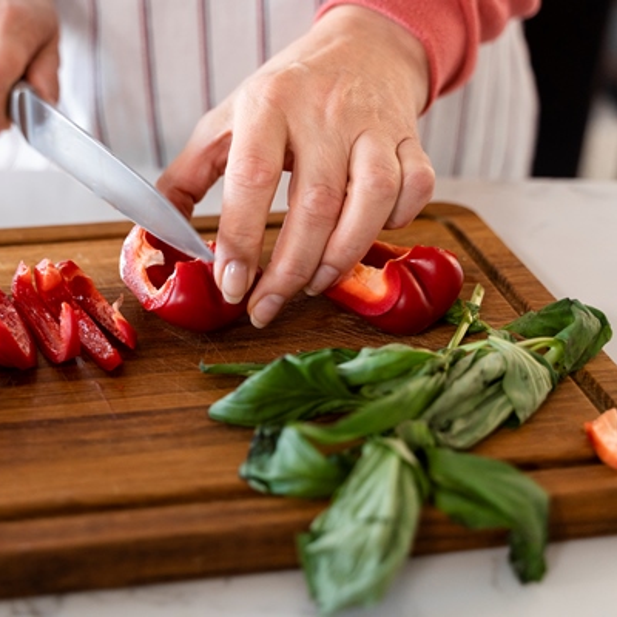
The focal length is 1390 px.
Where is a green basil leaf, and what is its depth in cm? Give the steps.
Location: (364, 529)
Edge pixels: (324, 613), (403, 445)
Apparent span = sqrt((403 - 324)**2 + (613 - 445)**2) = 186 px
True span ~ 6.9 cm
Distance = focal length * true span / apparent span = 1390 * 6.9 / 186 = 51.6 cm
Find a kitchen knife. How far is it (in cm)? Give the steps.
Location: (102, 171)
Edge pixels: (11, 97), (213, 259)
Apparent span = sqrt((213 - 11)**2 + (259 - 97)**2) = 259 px
True span ~ 12.4 cm
Distance = focal length * true span / apparent span = 1390 * 12.4 / 259 = 66.5 cm
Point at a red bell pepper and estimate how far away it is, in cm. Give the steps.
Location: (401, 287)
Edge pixels: (327, 296), (463, 278)
Apparent span = sqrt((463 - 327)**2 + (296 - 278)**2) = 137 px
True span ~ 6.4 cm
Distance = focal length * true span / apparent span = 1390 * 6.4 / 137 = 64.9 cm
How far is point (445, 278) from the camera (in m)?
0.645
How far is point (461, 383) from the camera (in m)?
0.576
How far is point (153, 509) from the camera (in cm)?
55.1
